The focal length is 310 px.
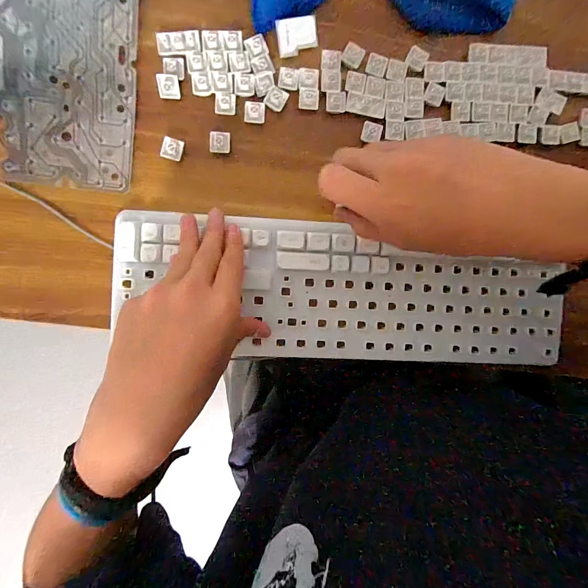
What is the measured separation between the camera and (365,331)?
0.299 metres

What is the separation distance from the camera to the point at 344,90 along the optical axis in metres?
0.285

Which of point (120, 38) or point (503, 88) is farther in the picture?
point (503, 88)

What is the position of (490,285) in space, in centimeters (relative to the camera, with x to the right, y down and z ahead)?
(19.3, -0.9, 30.5)

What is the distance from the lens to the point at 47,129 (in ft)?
0.890

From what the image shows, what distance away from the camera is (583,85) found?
301 mm

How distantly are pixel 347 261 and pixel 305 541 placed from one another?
23.2 centimetres

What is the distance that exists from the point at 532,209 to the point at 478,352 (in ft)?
0.522

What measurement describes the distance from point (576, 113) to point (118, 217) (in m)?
0.451

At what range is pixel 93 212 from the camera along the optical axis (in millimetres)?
283

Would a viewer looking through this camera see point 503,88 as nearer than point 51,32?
No

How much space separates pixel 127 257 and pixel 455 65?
0.349m

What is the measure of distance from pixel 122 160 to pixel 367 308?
263 millimetres

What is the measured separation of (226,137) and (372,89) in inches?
5.63

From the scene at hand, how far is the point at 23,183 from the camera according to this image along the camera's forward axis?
276 mm

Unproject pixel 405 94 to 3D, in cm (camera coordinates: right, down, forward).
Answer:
(10.4, -18.6, 29.0)

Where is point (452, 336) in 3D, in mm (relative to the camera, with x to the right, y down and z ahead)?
(156, 42, 305)

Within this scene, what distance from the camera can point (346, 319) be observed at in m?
0.297

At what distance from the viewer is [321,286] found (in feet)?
0.966

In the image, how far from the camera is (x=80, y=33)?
0.856ft
